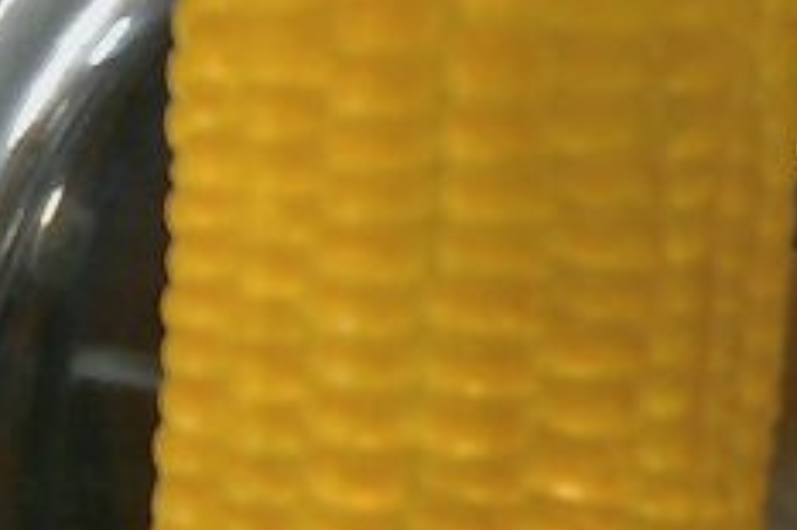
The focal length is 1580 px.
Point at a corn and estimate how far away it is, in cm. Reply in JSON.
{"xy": [494, 49], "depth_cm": 11.7}
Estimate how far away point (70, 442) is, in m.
0.246
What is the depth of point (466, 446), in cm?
12.1
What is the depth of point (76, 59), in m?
0.219
